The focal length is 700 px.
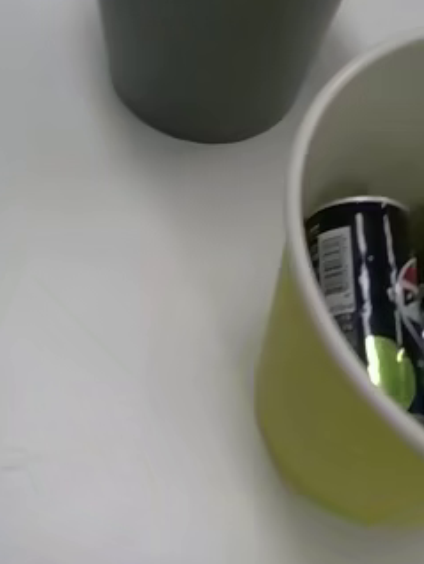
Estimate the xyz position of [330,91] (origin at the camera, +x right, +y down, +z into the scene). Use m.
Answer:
(0.046, -0.074, 0.269)

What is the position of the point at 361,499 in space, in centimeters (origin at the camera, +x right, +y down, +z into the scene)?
(7.2, 10.5, 33.9)

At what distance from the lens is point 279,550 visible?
1.352ft

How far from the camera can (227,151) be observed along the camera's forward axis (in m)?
0.532

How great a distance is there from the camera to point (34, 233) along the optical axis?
0.481 metres

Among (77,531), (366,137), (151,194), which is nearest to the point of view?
(366,137)

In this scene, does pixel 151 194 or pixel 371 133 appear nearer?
pixel 371 133

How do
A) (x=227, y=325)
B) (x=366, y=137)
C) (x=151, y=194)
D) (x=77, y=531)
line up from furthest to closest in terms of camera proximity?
1. (x=151, y=194)
2. (x=227, y=325)
3. (x=77, y=531)
4. (x=366, y=137)

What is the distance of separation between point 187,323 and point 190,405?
2.19 inches

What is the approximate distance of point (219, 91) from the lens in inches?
18.63

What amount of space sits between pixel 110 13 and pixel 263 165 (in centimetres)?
15.6

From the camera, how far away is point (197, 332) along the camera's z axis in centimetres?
46.6

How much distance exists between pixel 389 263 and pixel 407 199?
0.269ft

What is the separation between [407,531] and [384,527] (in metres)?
0.015

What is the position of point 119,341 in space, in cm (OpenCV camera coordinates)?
(-6.0, 3.9, 45.6)

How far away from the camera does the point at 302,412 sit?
1.012 feet

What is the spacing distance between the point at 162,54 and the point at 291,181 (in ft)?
0.784

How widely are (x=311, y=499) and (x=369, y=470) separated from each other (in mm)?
155

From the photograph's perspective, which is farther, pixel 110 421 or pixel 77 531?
pixel 110 421

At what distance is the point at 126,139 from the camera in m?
0.525

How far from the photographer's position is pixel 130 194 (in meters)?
0.505

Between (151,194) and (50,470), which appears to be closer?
(50,470)

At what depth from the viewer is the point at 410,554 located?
419mm
